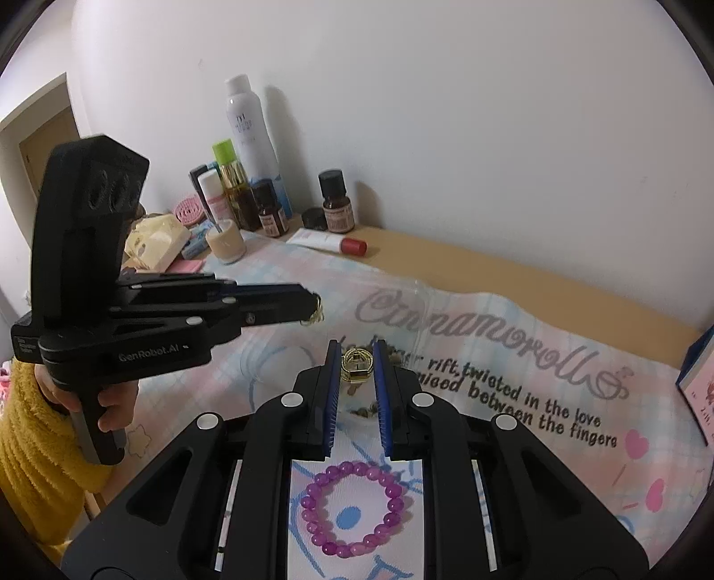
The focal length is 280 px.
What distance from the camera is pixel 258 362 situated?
0.227 metres

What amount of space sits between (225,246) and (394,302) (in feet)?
0.764

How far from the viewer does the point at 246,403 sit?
198 mm

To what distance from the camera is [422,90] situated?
8.93 inches

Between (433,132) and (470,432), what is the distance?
0.282 meters

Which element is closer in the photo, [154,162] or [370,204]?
[370,204]

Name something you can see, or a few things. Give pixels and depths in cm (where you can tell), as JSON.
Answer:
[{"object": "purple beaded bracelet", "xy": [356, 509]}, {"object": "pastel printed cloth", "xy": [513, 370], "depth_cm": 17.8}, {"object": "gold filigree ring", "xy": [357, 366]}]

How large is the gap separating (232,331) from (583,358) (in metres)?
0.263

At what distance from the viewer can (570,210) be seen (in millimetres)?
213

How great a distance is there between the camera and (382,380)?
9.2cm

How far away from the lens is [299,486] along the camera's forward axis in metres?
0.146

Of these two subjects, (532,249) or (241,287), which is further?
(532,249)

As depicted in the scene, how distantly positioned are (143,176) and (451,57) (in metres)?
0.280

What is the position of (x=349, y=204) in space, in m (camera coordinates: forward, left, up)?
(0.347, 0.008, 0.102)

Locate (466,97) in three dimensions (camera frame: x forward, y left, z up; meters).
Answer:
(0.208, -0.108, 0.182)

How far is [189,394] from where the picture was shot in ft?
0.679

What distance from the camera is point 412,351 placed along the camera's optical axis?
216mm

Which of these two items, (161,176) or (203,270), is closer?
(203,270)
